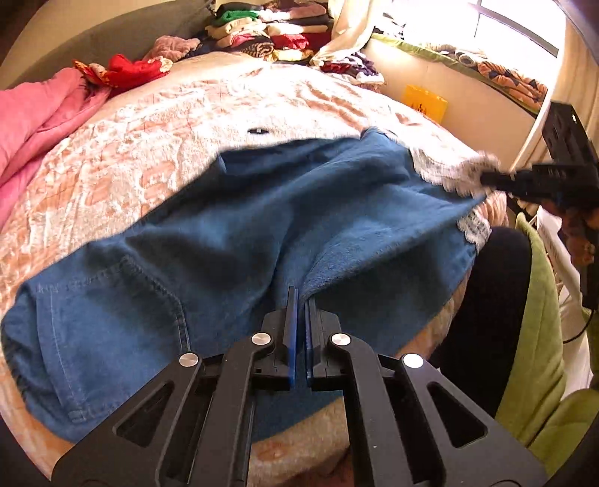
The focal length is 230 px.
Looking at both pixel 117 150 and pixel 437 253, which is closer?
pixel 437 253

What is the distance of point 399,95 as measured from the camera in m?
1.34

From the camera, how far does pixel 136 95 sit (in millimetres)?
534

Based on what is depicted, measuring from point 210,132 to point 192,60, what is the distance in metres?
1.25

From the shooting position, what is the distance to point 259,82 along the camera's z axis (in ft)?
1.58

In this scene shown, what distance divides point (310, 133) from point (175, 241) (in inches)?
9.47

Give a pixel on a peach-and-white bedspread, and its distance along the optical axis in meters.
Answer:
(149,157), 0.250 meters

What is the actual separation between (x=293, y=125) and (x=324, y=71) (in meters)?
1.33

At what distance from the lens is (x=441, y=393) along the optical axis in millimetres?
47

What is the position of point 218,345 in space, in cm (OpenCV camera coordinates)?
(-4.9, 6.4, 12.4)

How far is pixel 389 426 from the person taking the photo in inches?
1.50

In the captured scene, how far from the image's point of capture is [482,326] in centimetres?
17.9

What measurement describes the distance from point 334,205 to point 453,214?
11.5 centimetres

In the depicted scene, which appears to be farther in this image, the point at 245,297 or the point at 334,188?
the point at 334,188

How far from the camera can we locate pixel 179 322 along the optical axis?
0.13m

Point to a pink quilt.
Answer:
[34, 119]

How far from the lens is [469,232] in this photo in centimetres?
21.4

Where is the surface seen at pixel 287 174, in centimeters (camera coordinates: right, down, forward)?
(-1.0, -5.6, 19.5)
